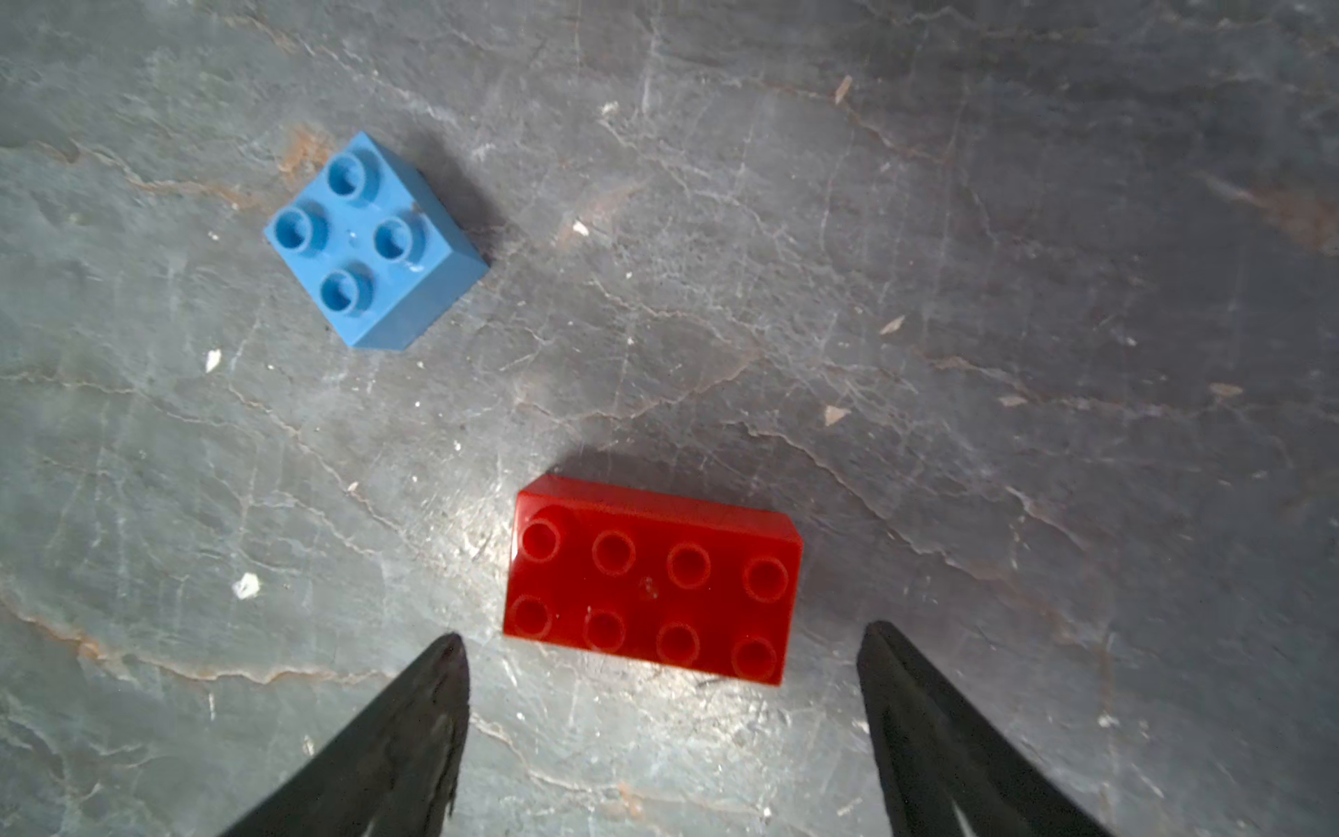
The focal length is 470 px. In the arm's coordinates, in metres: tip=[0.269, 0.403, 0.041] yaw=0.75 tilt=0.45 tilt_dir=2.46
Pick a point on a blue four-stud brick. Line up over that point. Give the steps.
Blue four-stud brick: pixel (370, 243)
Spot straight below the gripper: (664, 655)
Gap right in the image: about -0.063 m
Gap up in the image: about 0.082 m
Image right, in the arm's axes = (cos(yaw), sin(yaw)) = (cos(0.75), sin(0.75)) = (0.732, 0.682)
Image up, in the arm's axes = (-sin(yaw), cos(yaw)) = (-0.682, 0.732)
Move = gap right * image right + gap up * image up = -0.063 * (0.732, 0.682) + 0.082 * (-0.682, 0.732) = (-0.102, 0.017) m
New position = tip + move = (0.269, 0.403) + (-0.102, 0.017) = (0.167, 0.420) m
Distance to move = sqrt((-0.102)^2 + 0.017^2) = 0.103 m
Lined up to begin with (within 0.02 m)? 0.103 >= 0.02, so no
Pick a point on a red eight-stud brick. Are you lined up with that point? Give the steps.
Red eight-stud brick: pixel (653, 579)
Spot straight below the gripper: (664, 655)
Gap right in the image: about -0.003 m
Gap up in the image: about 0.014 m
Image right, in the arm's axes = (cos(yaw), sin(yaw)) = (cos(0.75), sin(0.75)) = (0.732, 0.682)
Image up, in the arm's axes = (-sin(yaw), cos(yaw)) = (-0.682, 0.732)
Move = gap right * image right + gap up * image up = -0.003 * (0.732, 0.682) + 0.014 * (-0.682, 0.732) = (-0.012, 0.008) m
New position = tip + move = (0.269, 0.403) + (-0.012, 0.008) = (0.257, 0.411) m
Distance to move = sqrt((-0.012)^2 + 0.008^2) = 0.014 m
Lined up (within 0.02 m)? 0.014 < 0.02, so yes
